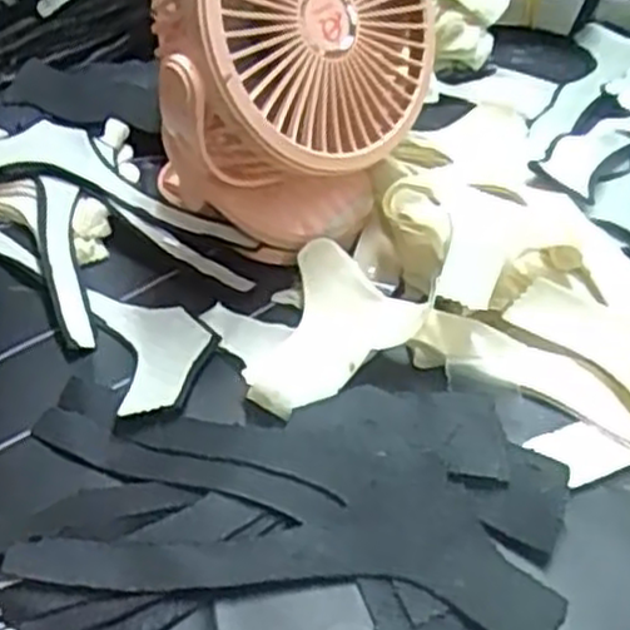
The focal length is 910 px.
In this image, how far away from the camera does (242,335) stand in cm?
41.9

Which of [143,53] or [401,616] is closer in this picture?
[401,616]

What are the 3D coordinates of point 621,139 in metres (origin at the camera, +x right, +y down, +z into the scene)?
(0.165, -0.094, 0.509)

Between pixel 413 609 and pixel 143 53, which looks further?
pixel 143 53

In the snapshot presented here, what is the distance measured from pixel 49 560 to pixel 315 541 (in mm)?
94

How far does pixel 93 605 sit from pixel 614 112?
39.3 cm

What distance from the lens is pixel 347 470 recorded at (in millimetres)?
343

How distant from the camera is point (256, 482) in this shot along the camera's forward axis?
34.0 centimetres

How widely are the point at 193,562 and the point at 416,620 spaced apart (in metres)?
0.080

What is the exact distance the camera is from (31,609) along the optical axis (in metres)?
0.307

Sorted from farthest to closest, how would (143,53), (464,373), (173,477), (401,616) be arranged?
(143,53) → (464,373) → (173,477) → (401,616)

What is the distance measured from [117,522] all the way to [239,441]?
0.191 feet

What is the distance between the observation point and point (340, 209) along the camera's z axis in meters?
0.462

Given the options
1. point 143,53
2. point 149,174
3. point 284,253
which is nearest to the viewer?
point 284,253

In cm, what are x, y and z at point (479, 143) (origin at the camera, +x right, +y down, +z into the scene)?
(9.0, -9.4, 51.6)

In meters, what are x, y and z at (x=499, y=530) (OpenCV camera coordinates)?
(0.067, 0.078, 0.330)

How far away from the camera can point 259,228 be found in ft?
1.486

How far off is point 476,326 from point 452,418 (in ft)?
0.189

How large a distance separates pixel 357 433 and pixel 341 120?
0.475ft

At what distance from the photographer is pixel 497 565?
321 mm

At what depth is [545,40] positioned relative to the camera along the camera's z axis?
60.5cm

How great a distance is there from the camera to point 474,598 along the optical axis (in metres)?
0.311
